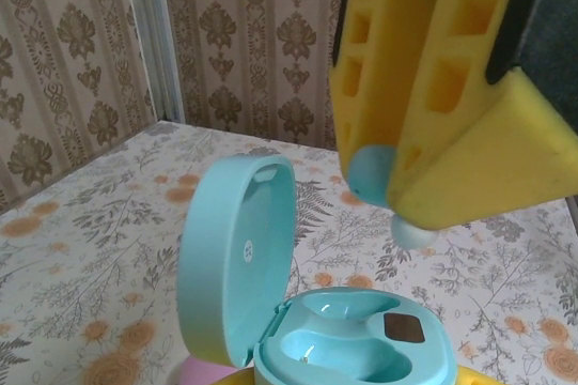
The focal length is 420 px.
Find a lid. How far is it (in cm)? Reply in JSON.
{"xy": [243, 264], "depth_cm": 9.0}
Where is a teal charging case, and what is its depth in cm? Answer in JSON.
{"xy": [355, 364], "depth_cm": 8.4}
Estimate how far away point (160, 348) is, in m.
0.366
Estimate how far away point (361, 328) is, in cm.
8.9
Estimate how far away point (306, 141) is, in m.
0.782
